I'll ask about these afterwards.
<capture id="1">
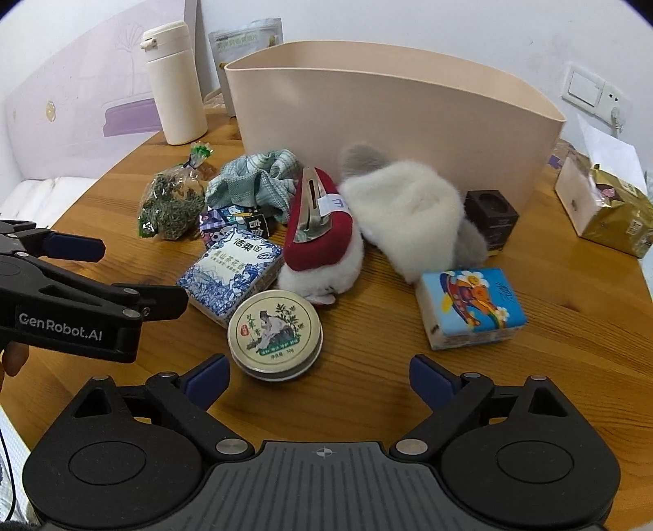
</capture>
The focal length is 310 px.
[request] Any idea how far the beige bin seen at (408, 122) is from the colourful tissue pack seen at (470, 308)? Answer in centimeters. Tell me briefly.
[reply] Approximately 13.4 centimeters.
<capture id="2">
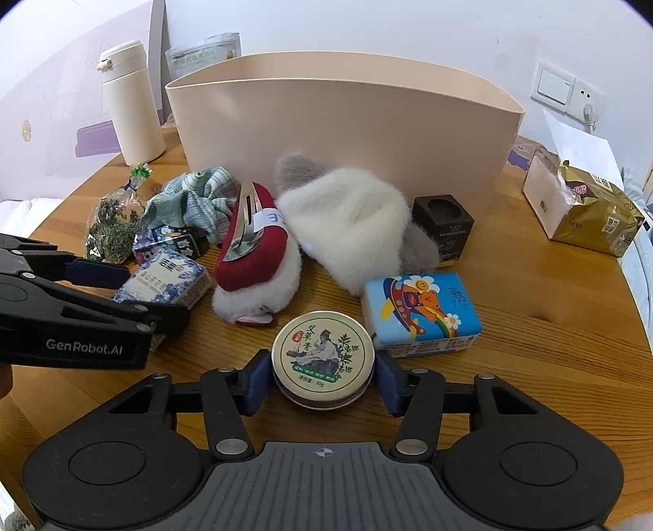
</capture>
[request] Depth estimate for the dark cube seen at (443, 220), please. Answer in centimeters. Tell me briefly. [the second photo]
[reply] That's 18.5 centimeters.
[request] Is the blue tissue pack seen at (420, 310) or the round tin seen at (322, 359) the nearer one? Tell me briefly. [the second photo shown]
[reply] Should be the round tin.
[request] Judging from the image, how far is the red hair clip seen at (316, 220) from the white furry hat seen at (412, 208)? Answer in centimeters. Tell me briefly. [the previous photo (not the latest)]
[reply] The distance is about 6.7 centimeters.
